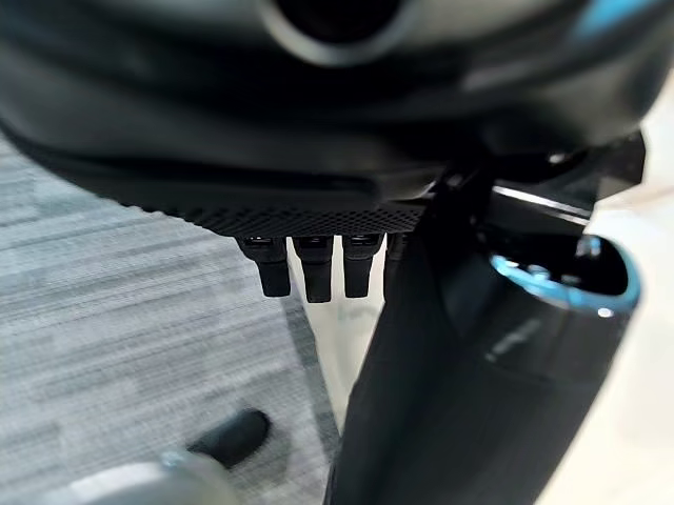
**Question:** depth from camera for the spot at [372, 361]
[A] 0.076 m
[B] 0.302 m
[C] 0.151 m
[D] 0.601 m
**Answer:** A

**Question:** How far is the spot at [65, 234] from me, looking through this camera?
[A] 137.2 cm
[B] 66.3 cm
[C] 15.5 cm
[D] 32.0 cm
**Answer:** B

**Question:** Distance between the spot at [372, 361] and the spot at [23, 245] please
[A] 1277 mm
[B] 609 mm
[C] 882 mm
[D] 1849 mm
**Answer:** C

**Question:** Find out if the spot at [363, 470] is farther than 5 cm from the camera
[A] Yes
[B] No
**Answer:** A

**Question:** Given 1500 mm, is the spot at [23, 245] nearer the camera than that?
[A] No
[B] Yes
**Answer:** B

